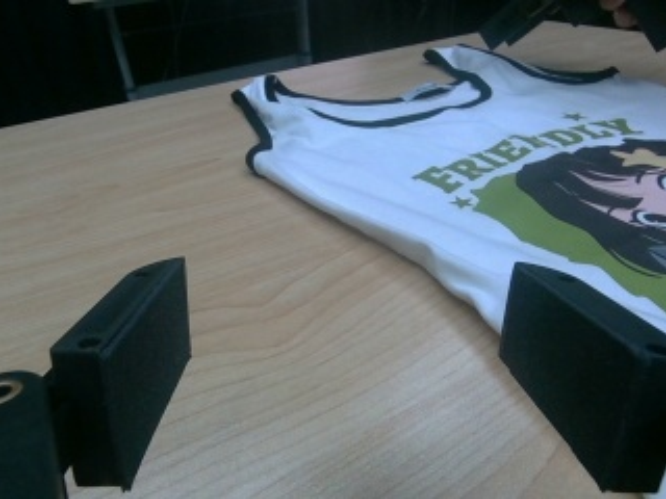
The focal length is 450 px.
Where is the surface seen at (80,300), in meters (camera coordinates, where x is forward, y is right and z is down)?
(0.197, -0.115, 0.023)

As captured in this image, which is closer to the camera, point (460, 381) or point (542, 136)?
point (460, 381)

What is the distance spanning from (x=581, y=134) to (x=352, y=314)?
0.782ft

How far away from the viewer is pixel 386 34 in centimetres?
189.6

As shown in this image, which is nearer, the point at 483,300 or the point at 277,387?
the point at 277,387

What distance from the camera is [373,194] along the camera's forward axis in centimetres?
26.0

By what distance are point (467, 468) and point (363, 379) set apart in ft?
0.140

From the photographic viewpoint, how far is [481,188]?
264 mm

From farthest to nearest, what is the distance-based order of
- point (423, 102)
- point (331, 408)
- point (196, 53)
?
point (196, 53)
point (423, 102)
point (331, 408)

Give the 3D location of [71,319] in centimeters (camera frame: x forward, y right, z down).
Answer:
(18.7, -11.3, 3.0)

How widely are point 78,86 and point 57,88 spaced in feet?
0.227

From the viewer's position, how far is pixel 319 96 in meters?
0.430

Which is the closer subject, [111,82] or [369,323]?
[369,323]

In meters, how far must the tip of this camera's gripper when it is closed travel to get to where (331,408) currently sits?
0.059

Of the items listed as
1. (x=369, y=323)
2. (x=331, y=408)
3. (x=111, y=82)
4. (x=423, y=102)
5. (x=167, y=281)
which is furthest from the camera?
(x=111, y=82)

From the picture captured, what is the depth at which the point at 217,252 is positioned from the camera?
22.5cm

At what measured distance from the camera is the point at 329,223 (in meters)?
0.244

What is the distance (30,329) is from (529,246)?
226mm

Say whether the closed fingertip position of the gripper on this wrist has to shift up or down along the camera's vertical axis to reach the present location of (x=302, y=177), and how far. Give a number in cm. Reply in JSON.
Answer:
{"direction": "up", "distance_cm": 5.1}

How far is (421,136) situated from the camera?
1.076 feet

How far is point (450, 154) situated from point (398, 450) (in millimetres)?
213

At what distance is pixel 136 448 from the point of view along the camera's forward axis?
0.236ft

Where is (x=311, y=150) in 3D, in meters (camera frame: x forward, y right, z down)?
(0.312, -0.016, -0.068)

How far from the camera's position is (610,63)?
475 millimetres

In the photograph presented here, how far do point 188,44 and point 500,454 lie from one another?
1988 millimetres

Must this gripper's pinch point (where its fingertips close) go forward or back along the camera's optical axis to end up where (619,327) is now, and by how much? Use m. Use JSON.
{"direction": "back", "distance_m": 0.040}

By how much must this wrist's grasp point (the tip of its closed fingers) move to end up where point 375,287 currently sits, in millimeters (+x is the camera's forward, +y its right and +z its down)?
(86, 16, 10)
